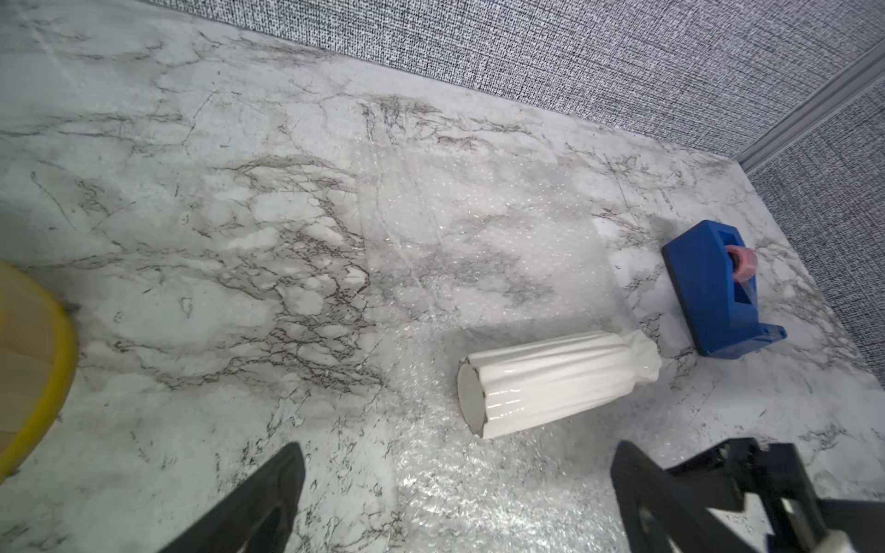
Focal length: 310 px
the white ribbed vase vs the blue tape dispenser gripper proximity: white ribbed vase
the bubble wrap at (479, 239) ahead of fingertips along the gripper's pointing direction (centimeters): 25.1
lateral correction for the bubble wrap: right
